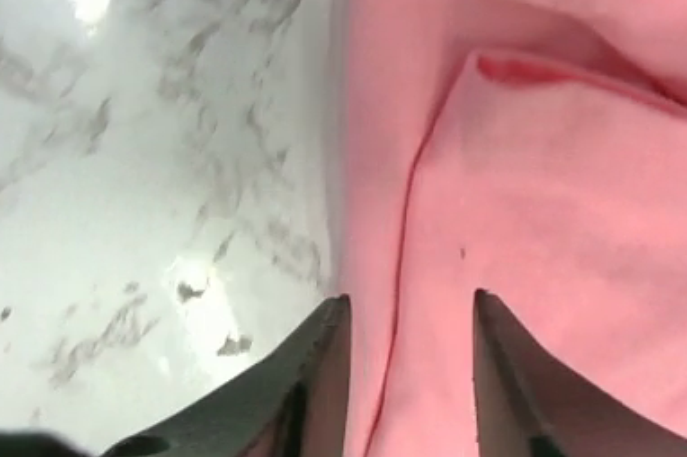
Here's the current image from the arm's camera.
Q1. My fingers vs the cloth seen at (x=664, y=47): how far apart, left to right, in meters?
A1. Right by 0.058 meters.

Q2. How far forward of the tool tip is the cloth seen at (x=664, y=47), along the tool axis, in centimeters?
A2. Approximately 5.2 centimeters.

